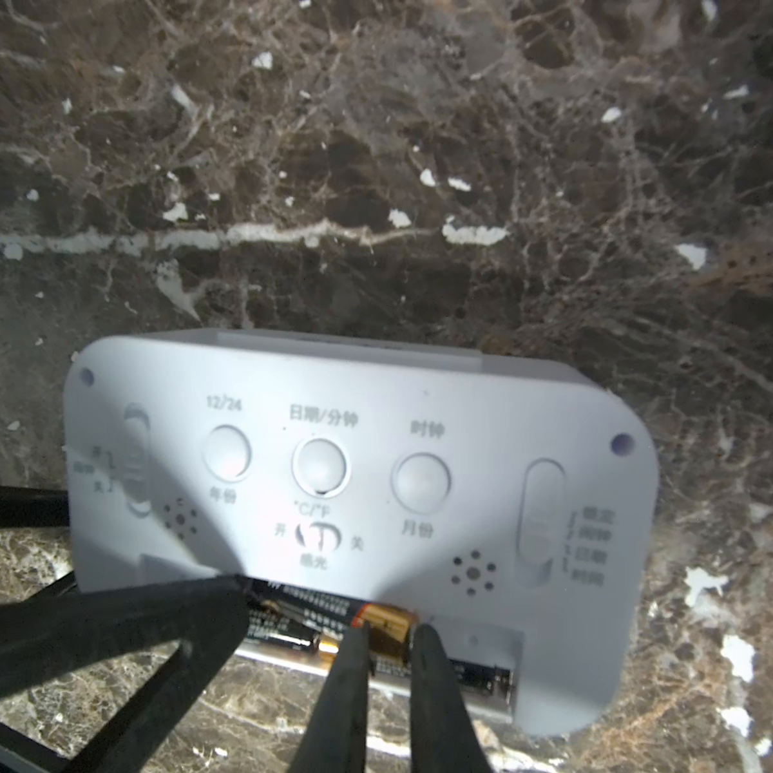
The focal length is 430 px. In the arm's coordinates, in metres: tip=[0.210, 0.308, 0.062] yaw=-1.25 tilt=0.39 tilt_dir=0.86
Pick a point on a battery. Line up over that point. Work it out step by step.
Battery: at (380, 618)
Going straight down, the gripper lands at: (388, 645)
Error right in the image ≈ -0.001 m
Error up in the image ≈ 0.006 m
Image right, in the arm's axes = (cos(yaw), sin(yaw)) = (cos(-1.25), sin(-1.25)) = (0.315, -0.949)
Image up, in the arm's axes = (-sin(yaw), cos(yaw)) = (0.949, 0.315)
Move = error right * image right + error up * image up = -0.001 * (0.315, -0.949) + 0.006 * (0.949, 0.315) = (0.005, 0.003) m
Goal = tip + move = (0.210, 0.308) + (0.005, 0.003) = (0.215, 0.311) m
Distance to move = sqrt(0.005^2 + 0.003^2) = 0.006 m
Lined up before moving (within 0.02 m)? 0.006 < 0.02, so yes
